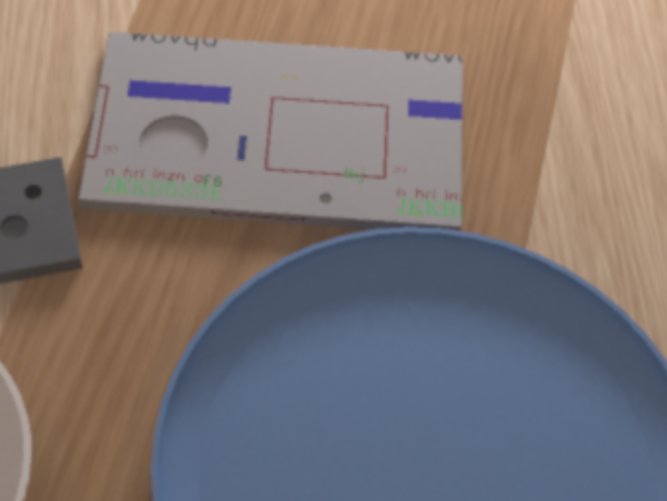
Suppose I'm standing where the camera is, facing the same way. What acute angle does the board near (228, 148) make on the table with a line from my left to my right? ~3 degrees.
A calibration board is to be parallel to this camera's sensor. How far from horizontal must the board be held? ~32 degrees.
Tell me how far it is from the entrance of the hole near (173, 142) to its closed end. ~0.3 centimeters.
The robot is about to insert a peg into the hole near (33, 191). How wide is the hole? ~0.9 centimeters.
